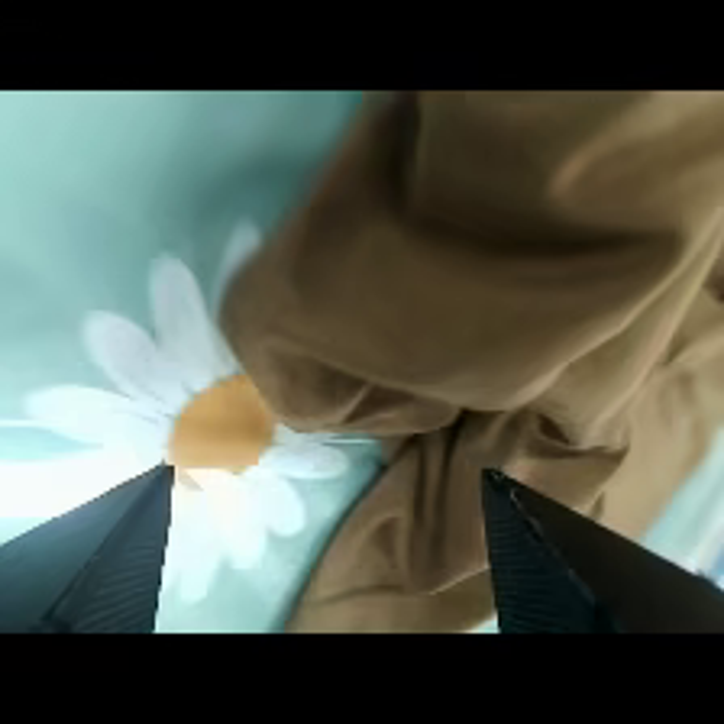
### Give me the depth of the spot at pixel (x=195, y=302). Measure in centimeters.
roughly 19.2 cm

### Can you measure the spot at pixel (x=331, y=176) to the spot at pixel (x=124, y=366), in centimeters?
roughly 7.2 cm

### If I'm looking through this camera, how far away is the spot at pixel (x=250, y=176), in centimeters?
roughly 18.8 cm

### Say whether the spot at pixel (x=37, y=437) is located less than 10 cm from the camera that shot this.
nope

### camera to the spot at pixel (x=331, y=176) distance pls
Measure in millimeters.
roughly 202 mm

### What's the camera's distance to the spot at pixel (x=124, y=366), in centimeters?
roughly 18.6 cm

